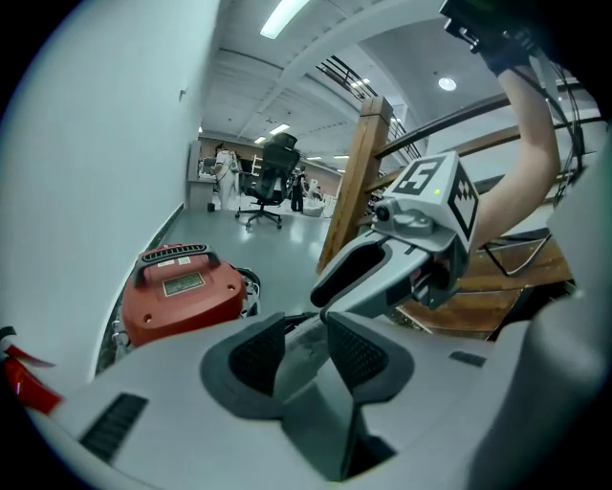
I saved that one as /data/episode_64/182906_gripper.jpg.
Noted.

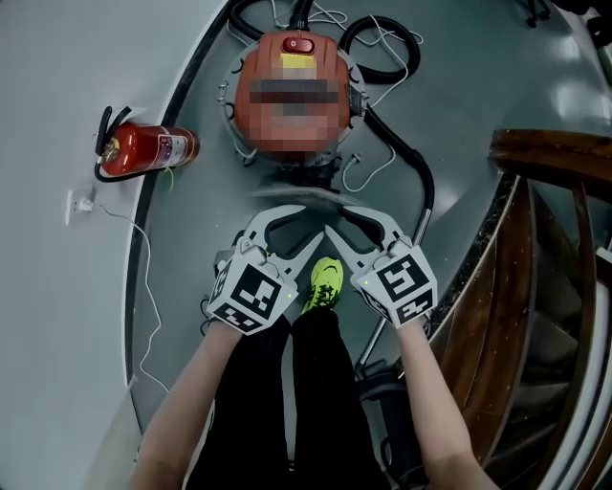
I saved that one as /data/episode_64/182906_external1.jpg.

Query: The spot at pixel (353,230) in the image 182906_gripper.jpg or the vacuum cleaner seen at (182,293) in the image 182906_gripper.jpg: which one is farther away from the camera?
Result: The spot at pixel (353,230) in the image 182906_gripper.jpg
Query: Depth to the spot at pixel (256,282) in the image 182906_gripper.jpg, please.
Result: Approx. 80.0cm
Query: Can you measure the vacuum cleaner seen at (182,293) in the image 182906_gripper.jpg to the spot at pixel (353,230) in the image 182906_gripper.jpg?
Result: Approx. 90.2cm
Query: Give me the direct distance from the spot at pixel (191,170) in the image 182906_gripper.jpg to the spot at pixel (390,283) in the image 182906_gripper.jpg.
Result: Approx. 255.1cm
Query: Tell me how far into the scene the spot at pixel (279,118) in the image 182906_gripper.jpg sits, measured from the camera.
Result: Approx. 332.3cm
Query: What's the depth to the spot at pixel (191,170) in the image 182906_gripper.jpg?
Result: Approx. 163.5cm
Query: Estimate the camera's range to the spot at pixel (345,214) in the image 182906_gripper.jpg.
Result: Approx. 87.6cm
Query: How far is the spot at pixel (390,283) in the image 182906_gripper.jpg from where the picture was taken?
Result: Approx. 9.7cm
